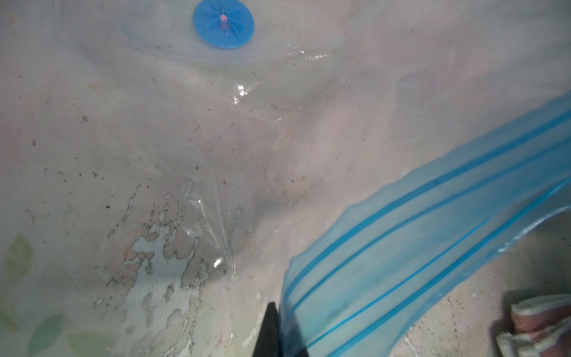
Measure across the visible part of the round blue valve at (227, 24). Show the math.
Actual size: about 5.5 cm
Opposite edges: (193, 24), (253, 24)
Apparent size = 253 - 193 = 60 px
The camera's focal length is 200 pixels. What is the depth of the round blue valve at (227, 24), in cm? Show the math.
Distance = focal length * actual size / apparent size = 200 * 5.5 / 60 = 18.3 cm
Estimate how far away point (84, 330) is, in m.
0.141
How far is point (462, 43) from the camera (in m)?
0.241
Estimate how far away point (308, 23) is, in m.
0.203
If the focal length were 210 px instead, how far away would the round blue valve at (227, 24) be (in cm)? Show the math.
Distance = focal length * actual size / apparent size = 210 * 5.5 / 60 = 19.2 cm
